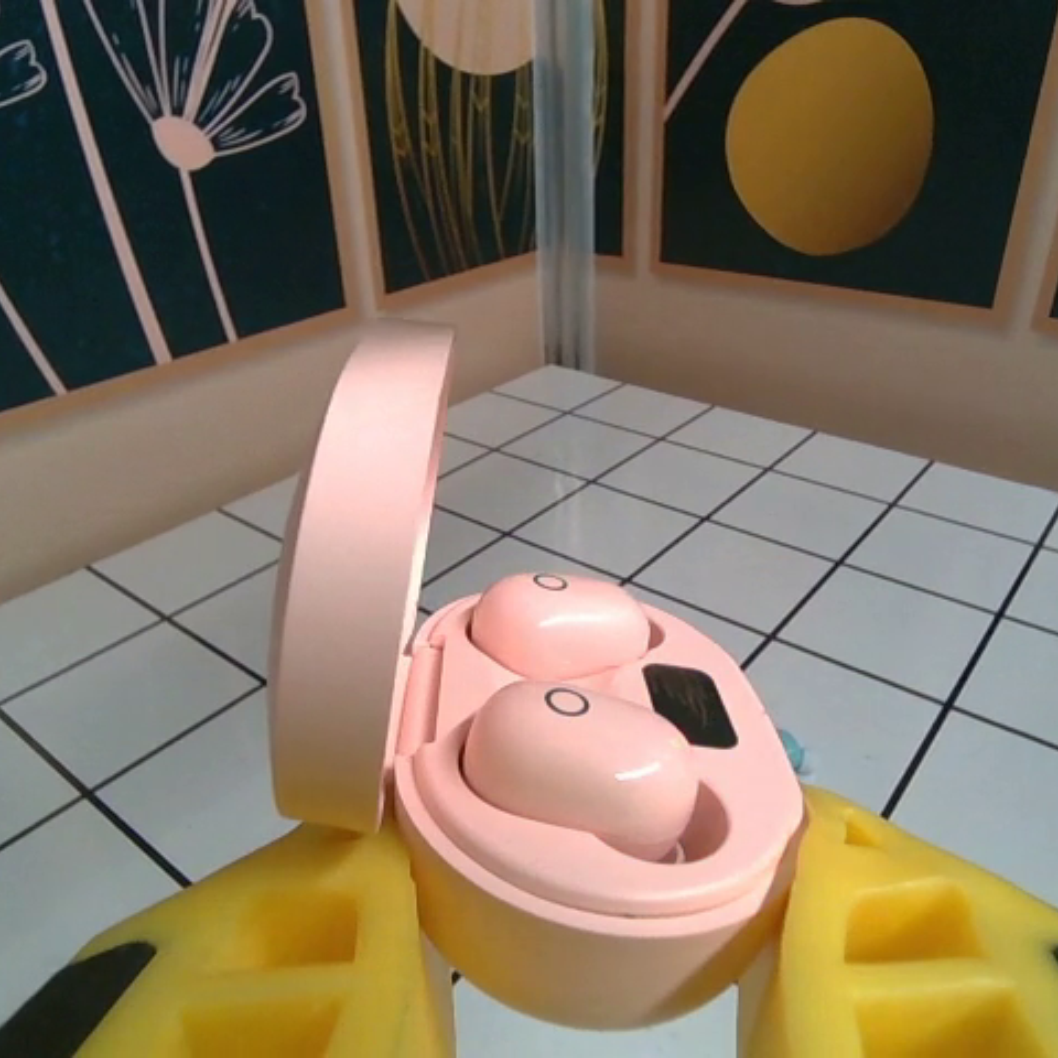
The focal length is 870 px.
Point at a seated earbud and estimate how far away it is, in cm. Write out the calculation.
Position in the image: (558, 754)
Edge pixels: (471, 722), (696, 801)
Size in pixels = sqrt((696 - 471)^2 + (801 - 722)^2) = 238 px
True size: about 2.1 cm
Distance = focal length * true size / size in pixels = 870 * 2.1 / 238 = 7.7 cm
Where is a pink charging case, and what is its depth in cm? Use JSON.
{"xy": [583, 935], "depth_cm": 6.6}
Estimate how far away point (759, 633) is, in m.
0.505
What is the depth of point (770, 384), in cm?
83.2
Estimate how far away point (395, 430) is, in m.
0.069
